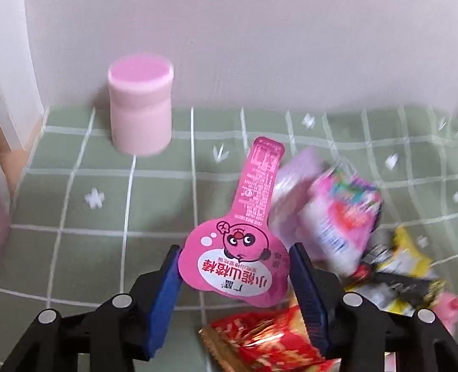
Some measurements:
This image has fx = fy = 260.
### Can you tell how far the pink tissue pack near 339,215 is from the camera?
a. 0.180 m b. 0.113 m
a. 0.180 m

### What's the as-the-crow-flies distance from the pink tissue pack near 339,215 to the pink lollipop-shaped wrapper near 238,252?
a. 0.024 m b. 0.216 m c. 0.050 m d. 0.104 m
d. 0.104 m

### the depth at the pink lollipop-shaped wrapper near 238,252?
a. 0.057 m b. 0.112 m c. 0.221 m
b. 0.112 m

